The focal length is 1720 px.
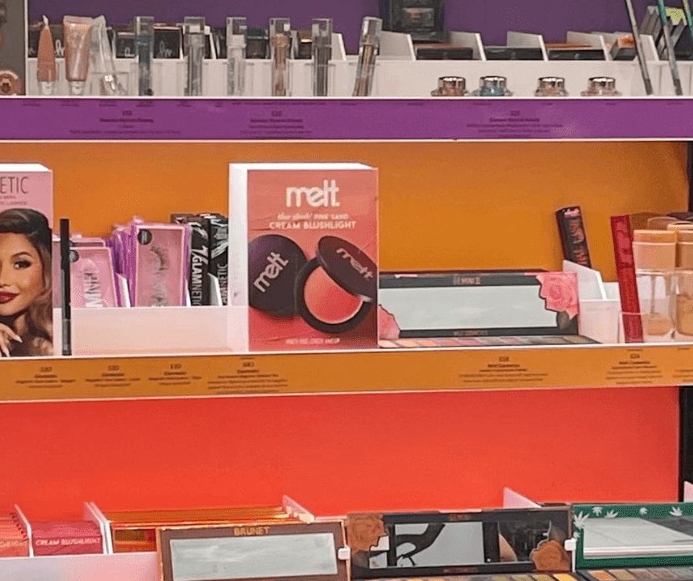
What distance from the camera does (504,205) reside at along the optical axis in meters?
3.63

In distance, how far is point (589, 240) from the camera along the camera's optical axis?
3.69 metres

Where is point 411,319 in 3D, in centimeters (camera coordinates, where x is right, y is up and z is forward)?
(12, -6, 328)

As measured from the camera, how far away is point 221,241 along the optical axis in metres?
3.25

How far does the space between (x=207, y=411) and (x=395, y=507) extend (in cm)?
46

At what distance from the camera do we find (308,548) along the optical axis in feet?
10.7

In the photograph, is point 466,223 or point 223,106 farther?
point 466,223

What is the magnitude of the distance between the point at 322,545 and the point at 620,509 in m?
0.62

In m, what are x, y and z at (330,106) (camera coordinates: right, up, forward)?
(-0.03, 0.33, 3.10)

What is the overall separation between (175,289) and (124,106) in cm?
37

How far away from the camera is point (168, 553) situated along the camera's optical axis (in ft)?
10.5

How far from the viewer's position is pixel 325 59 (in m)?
3.19

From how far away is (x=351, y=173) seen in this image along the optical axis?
312cm

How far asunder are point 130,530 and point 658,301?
1103mm

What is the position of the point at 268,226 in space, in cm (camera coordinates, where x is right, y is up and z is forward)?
(-14, 12, 310)

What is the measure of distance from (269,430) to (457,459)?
1.36ft

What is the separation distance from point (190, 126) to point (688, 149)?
3.96 feet

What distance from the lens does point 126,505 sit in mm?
3556

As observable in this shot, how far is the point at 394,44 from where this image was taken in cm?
338
